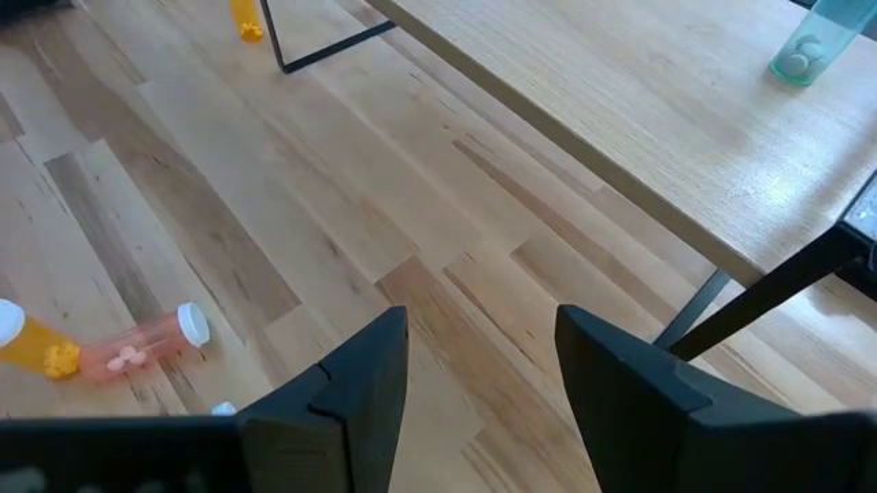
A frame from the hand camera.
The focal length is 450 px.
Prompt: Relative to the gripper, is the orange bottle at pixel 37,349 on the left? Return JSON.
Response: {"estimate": true}

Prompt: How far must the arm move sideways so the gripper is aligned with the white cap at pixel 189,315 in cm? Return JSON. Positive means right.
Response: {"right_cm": -16.2}

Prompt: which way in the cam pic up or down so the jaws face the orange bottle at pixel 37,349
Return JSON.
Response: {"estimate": "down"}

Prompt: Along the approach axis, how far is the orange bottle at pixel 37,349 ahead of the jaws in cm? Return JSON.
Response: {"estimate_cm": 10.5}

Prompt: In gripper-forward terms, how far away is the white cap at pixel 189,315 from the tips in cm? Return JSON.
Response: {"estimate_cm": 13.2}

